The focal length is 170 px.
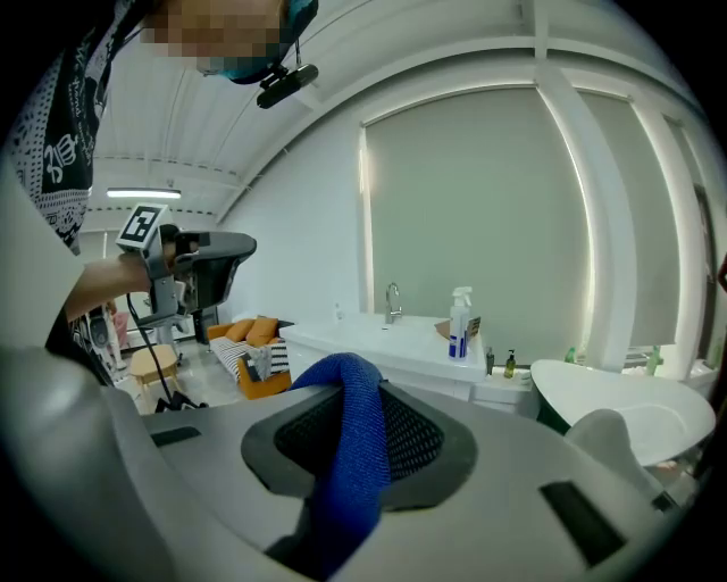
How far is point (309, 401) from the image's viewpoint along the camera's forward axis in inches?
2.95

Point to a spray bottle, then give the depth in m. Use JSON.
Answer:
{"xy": [459, 323], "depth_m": 0.474}

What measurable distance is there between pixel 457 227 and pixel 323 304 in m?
1.192

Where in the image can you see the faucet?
(391,301)

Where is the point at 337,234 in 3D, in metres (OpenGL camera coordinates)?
(-0.199, 0.514, -1.318)

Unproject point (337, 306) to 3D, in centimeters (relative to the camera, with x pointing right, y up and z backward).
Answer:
(-18.7, -5.8, -128.2)

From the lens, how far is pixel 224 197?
96.82 inches

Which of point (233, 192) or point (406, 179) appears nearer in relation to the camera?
point (406, 179)

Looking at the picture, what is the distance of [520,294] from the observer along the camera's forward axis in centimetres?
79.6

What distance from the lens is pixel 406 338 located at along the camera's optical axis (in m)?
0.691

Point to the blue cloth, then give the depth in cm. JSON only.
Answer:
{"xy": [350, 455], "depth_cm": 7.4}

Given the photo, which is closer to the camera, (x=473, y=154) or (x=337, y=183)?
(x=473, y=154)

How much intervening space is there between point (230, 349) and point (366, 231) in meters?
1.932

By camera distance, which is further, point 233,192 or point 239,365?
point 233,192

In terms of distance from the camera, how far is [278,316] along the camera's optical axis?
1.957m

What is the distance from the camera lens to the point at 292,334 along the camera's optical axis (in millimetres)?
856

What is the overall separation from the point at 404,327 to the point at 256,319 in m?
2.059

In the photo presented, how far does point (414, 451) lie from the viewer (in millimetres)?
61

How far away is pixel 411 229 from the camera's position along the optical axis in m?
1.121

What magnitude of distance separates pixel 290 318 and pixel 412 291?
4.438ft
